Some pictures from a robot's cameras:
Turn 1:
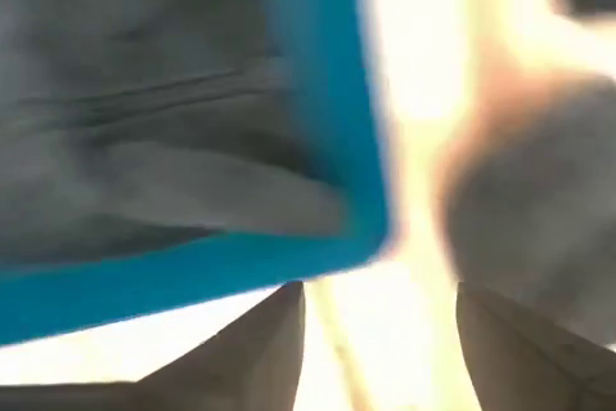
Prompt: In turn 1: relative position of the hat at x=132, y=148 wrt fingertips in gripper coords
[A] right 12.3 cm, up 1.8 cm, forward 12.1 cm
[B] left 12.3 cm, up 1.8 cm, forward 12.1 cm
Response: B

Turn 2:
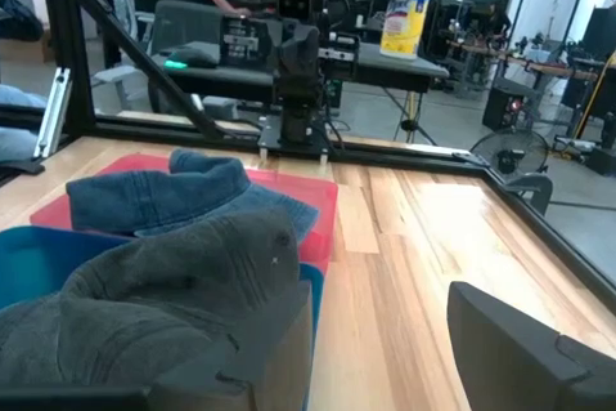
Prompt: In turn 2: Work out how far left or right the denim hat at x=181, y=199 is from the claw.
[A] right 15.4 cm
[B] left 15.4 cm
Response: B

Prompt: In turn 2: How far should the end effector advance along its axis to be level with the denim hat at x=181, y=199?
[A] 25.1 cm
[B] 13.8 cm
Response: A

